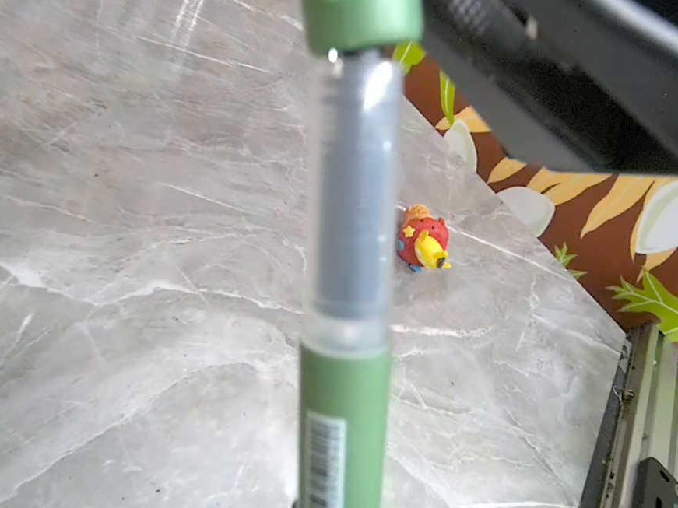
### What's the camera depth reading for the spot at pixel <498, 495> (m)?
0.351 m

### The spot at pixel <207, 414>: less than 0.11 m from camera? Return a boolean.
false

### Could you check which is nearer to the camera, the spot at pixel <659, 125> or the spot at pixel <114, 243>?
the spot at pixel <659, 125>

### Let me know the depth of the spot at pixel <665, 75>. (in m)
0.066 m

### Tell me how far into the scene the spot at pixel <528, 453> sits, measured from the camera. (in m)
0.388 m

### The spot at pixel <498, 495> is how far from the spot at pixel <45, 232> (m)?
0.320 m

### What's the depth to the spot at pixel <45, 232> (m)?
0.286 m

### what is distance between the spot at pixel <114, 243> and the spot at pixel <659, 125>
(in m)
0.289 m

